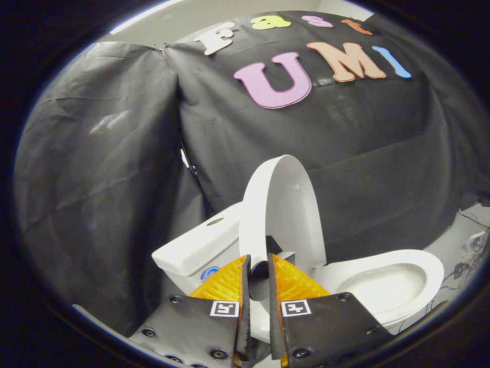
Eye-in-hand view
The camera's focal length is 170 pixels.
Depth estimate for the surface at column 370, row 262, please. Give it in inches. Reply in plain English.
Estimated at 13.1 inches.
Need depth of the bowl @ column 381, row 285 from the camera. Give it in inches. Reply in plain English.
The camera is 9.5 inches from the bowl @ column 381, row 285.
Does the surface at column 249, row 109 fall at a range of less than 53 inches from the camera? True or false?
true
What is the distance between the camera and the surface at column 332, row 248? Give it in inches. Reply in plain English.
24.4 inches, roughly.
